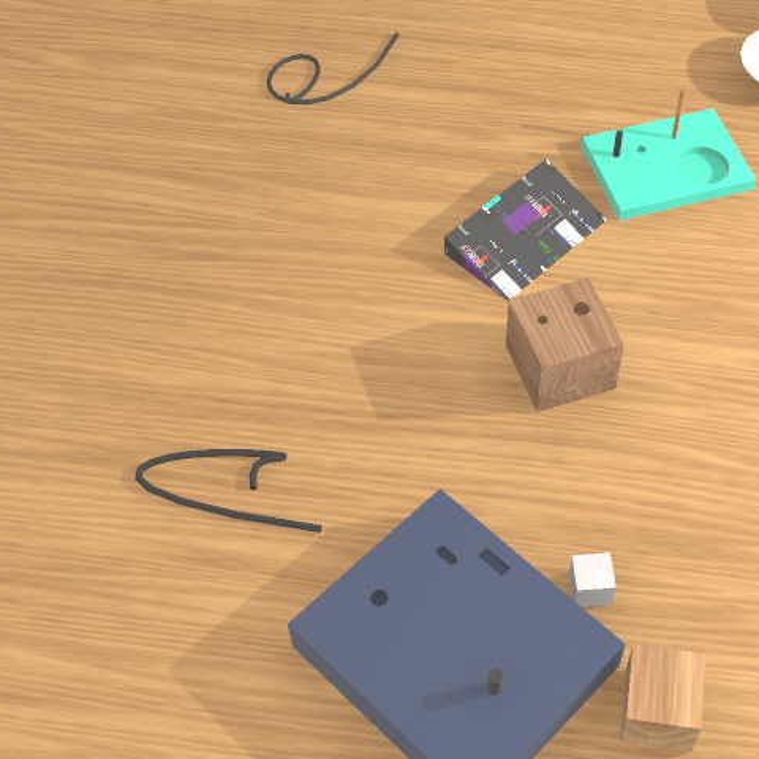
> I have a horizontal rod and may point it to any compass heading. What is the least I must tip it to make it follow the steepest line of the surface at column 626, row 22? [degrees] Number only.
0
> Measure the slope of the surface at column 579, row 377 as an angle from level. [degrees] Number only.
90
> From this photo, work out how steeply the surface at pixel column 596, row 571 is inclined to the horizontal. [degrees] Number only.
0
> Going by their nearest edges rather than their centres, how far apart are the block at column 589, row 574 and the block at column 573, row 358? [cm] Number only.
13
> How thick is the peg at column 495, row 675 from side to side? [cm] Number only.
1
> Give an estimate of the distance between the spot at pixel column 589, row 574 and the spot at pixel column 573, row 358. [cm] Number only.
15
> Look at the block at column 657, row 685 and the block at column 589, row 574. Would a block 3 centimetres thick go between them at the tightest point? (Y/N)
Y
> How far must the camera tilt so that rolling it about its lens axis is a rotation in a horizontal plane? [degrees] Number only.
35
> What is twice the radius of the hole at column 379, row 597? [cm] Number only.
1
